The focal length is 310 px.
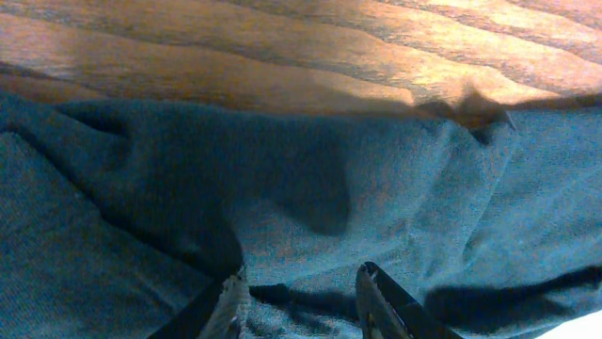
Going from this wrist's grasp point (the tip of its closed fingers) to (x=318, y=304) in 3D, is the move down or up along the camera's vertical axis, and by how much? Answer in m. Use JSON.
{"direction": "down", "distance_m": 0.018}

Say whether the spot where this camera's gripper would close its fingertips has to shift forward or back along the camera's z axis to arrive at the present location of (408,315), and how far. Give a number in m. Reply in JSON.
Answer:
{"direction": "back", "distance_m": 0.035}

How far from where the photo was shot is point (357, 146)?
0.340 ft

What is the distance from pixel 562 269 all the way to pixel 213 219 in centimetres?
18.8

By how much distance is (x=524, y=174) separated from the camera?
0.446 feet

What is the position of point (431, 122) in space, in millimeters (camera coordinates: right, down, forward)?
(47, -17, 112)

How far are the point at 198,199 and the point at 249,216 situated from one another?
0.02m

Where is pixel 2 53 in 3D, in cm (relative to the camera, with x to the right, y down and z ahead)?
(-7.8, -3.0, 7.8)

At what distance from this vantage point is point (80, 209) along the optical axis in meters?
0.08

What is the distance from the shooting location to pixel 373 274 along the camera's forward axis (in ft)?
0.27

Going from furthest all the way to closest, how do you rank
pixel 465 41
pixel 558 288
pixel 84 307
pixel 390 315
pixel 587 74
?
pixel 558 288 → pixel 587 74 → pixel 465 41 → pixel 84 307 → pixel 390 315

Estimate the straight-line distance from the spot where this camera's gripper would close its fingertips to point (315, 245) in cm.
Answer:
1.4

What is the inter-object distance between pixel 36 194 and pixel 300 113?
77 millimetres

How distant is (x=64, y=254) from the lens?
0.08 m

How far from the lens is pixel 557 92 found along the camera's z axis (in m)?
0.14

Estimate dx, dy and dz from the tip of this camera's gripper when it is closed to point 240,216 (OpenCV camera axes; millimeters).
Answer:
(-19, -19, 1)

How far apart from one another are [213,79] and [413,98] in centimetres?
7.5

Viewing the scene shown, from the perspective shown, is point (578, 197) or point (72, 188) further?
point (578, 197)

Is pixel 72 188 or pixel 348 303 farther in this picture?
pixel 348 303

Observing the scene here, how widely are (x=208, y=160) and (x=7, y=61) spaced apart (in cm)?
5.7

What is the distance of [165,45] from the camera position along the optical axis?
3.50 inches

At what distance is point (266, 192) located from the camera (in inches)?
3.84

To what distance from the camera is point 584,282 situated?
0.18m

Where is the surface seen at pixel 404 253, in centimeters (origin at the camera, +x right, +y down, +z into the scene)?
(4.1, 3.4, 12.5)

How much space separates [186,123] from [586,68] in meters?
0.18

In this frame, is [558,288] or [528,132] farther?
[558,288]

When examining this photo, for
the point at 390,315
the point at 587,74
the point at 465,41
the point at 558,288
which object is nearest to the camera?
the point at 390,315
